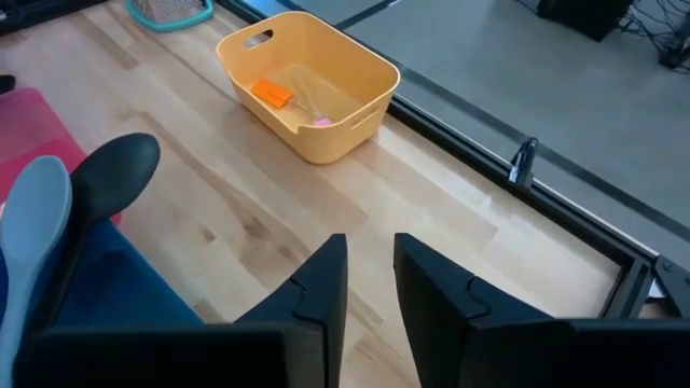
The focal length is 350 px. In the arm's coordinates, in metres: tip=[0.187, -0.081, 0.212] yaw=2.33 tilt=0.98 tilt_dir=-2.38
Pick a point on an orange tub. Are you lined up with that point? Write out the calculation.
Orange tub: at (313, 80)
Spot straight below the gripper: (355, 372)
Error right in the picture ≈ -0.054 m
Error up in the picture ≈ 0.376 m
Picture right, in the arm's axes = (cos(yaw), sin(yaw)) = (cos(2.33), sin(2.33)) = (-0.688, 0.725)
Picture up, in the arm's axes = (-sin(yaw), cos(yaw)) = (-0.725, -0.688)
Move = error right × picture right + error up × picture up = -0.054 × (-0.688, 0.725) + 0.376 × (-0.725, -0.688) = (-0.235, -0.298) m
Goal = tip + move = (0.187, -0.081) + (-0.235, -0.298) = (-0.048, -0.379) m
Length of the move = √((-0.235)² + (-0.298)²) = 0.380 m
Lined up (within 0.02 m)? 0.380 ≥ 0.02, so no
